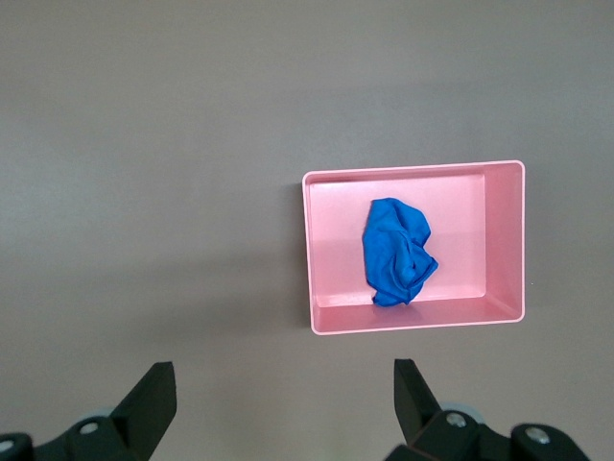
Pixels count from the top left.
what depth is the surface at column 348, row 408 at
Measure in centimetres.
66.0 cm
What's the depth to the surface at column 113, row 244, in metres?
0.624 m
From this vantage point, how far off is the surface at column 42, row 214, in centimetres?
61.7 cm
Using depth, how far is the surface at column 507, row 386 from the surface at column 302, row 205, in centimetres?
48.8 cm
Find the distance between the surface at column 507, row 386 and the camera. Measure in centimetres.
65.7 cm
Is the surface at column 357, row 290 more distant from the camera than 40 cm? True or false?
true
